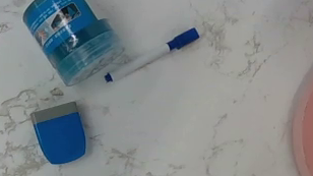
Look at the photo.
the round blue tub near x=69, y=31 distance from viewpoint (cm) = 33
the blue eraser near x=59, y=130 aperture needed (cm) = 4
